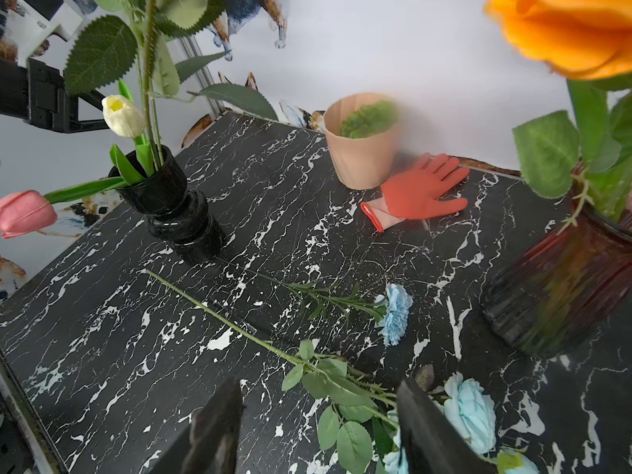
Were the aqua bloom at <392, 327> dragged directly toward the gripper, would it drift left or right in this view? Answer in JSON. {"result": "left"}
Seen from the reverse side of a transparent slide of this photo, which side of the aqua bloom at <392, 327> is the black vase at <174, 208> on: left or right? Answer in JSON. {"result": "right"}
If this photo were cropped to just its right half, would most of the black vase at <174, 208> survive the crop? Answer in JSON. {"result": "no"}
